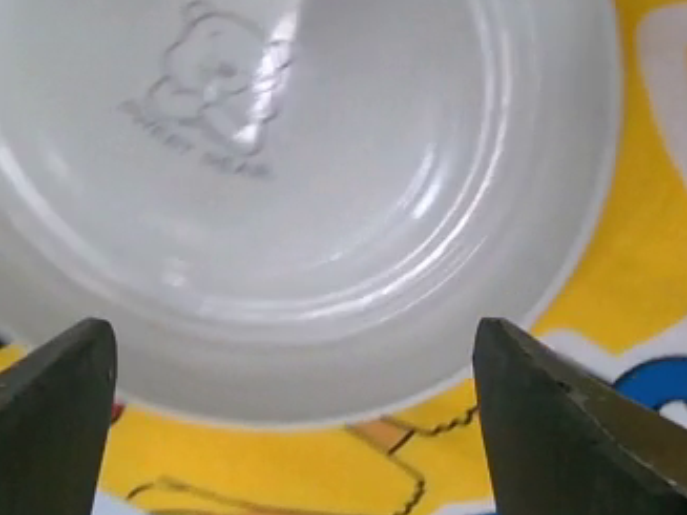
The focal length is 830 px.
Of the spot at [242, 513] and the spot at [473, 80], which has the smaller depth?
Answer:
the spot at [473, 80]
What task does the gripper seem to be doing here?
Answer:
Possibly reaching for or placing a plate
Ranking the spot at [290, 26] and the spot at [192, 190] by distance from the camera, which comes out farther?
Answer:
the spot at [192, 190]
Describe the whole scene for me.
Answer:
A shiny whitish plate with a faint line drawing of a bear and some lettering fills much of the view. It rests on a bright yellow surface printed with cartoon-like shapes in white, blue and brown. Two dark gripper fingers reach in from the lower left and lower right corners.
Depth of the spot at [28, 13] from the viewer?
Answer:
0.210 m
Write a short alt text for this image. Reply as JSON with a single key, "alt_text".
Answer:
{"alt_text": "A pale plate with a bear drawing on a yellow patterned surface, seen between two dark gripper fingers"}
What's the depth to the plate seen at [219, 64]?
Answer:
0.211 m
